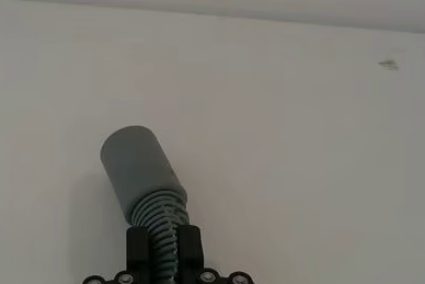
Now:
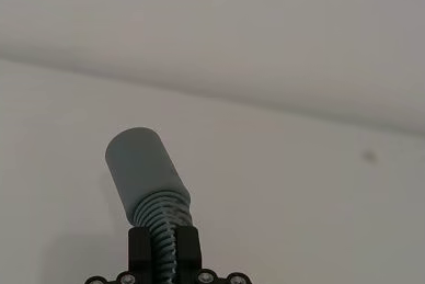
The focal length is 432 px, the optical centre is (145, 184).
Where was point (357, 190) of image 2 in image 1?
[372, 103]
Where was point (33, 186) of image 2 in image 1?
[11, 134]
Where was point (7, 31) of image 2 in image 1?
out of view
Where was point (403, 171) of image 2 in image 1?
out of view
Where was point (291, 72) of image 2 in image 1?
out of view
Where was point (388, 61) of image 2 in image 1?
out of view
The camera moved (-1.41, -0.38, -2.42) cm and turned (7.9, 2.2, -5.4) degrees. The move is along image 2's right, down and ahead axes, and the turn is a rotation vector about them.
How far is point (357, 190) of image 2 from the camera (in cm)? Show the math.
In image 1: (372, 103)
Lens distortion: small
Without the rotation = (372, 103) rotated by (-7.9, -2.2, 5.4) degrees = (352, 184)
Shift in y = 184 - 190 = -6 px, too small to triangulate
Estimated depth ≈ 27.0 cm
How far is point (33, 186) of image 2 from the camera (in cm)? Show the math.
In image 1: (11, 134)
Lens distortion: small
Without the rotation = (11, 134) rotated by (-7.9, -2.2, 5.4) degrees = (-4, 180)
Shift in x = -4 - 33 = -37 px
Pixels from centre = -4 - 145 = -149 px
Depth = (focal length * move right - pixels from centre * move ahead) / shift = (432 * (-1.41) - (-149) * (-2.42)) / (-37) = (-609.12 - 360.58) / (-37) = -969.7 / (-37) = 26.2 cm
